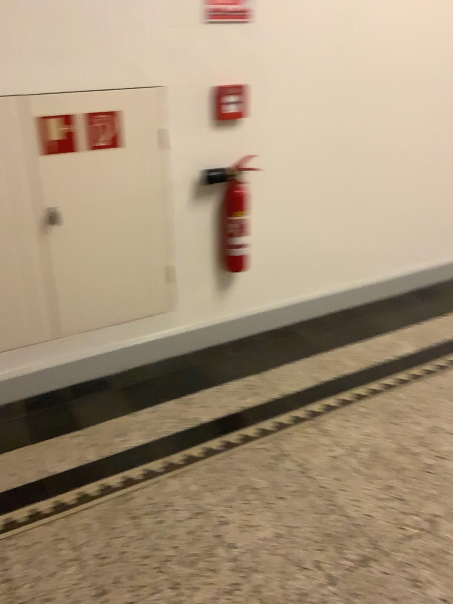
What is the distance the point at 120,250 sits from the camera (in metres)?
2.44

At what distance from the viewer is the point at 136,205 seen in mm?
2397

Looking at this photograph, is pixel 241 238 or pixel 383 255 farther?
pixel 383 255

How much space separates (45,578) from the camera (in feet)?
5.53

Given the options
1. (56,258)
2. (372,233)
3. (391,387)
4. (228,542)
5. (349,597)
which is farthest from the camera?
(372,233)

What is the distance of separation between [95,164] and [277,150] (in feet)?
2.66

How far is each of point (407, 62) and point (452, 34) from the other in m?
0.27

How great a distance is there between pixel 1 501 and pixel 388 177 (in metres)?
2.20

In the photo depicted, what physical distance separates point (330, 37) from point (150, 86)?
819mm

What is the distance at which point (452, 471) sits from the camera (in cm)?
210

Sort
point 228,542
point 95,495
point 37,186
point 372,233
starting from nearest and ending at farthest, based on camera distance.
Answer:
1. point 228,542
2. point 95,495
3. point 37,186
4. point 372,233

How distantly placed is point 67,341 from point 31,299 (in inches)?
9.9

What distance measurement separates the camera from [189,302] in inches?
106

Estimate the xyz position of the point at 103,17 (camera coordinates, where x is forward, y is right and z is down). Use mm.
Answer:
(2058, -436, -1009)

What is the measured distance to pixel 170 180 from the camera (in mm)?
2413

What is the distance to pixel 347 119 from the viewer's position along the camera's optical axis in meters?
2.67

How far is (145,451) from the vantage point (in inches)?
86.1

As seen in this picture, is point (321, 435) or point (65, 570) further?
point (321, 435)

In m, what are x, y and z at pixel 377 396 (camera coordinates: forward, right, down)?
(2.50, 0.63, 0.39)

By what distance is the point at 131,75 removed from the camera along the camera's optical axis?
2.18 m

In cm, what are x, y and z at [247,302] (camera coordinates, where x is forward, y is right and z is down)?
(283, 10, 0)

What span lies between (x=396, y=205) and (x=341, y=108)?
63 cm

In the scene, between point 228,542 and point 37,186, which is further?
point 37,186
